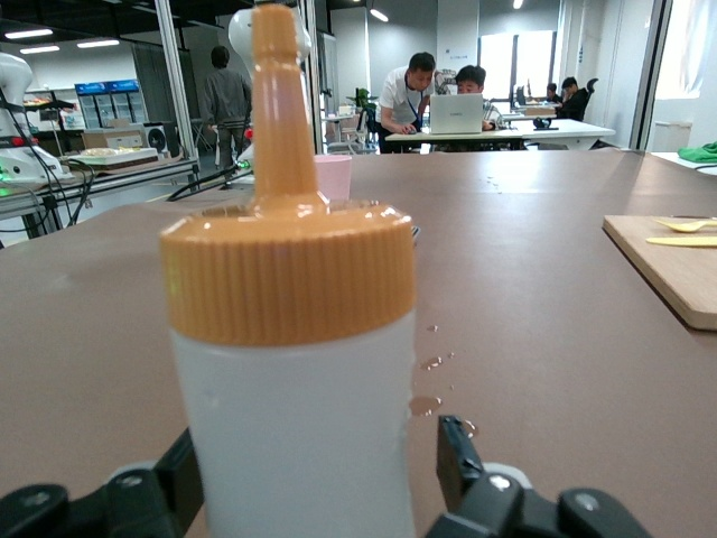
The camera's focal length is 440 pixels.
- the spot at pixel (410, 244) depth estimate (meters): 0.102
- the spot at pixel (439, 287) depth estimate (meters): 0.459
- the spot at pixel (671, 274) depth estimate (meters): 0.422
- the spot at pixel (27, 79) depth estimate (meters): 1.410
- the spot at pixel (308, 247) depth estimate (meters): 0.083
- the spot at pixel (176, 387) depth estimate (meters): 0.310
